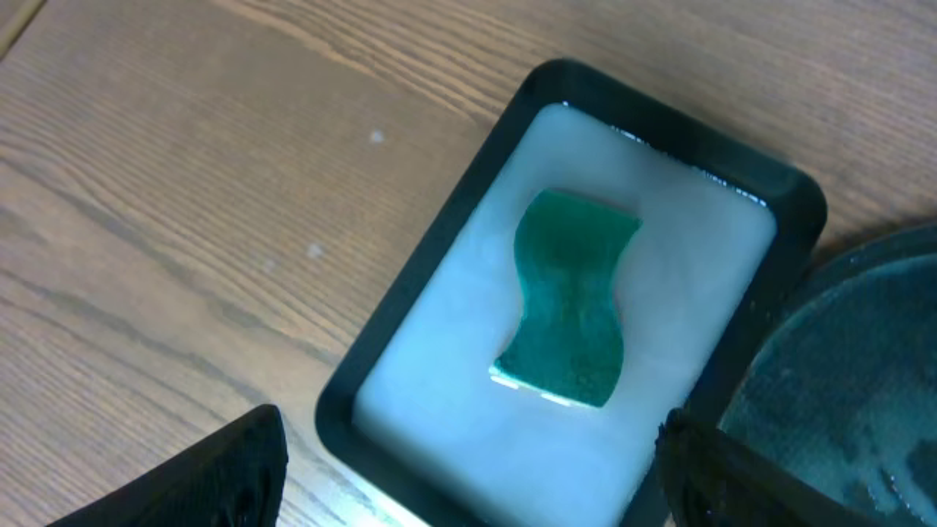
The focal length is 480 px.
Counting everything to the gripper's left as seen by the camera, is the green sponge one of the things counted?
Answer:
no
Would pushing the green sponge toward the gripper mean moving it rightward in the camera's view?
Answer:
no
